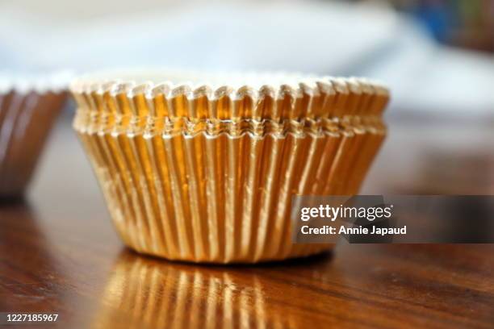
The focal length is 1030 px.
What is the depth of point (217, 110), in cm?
21.1
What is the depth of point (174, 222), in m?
0.225
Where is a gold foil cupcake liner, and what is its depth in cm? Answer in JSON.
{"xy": [219, 175], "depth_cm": 21.6}
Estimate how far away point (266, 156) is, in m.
0.215
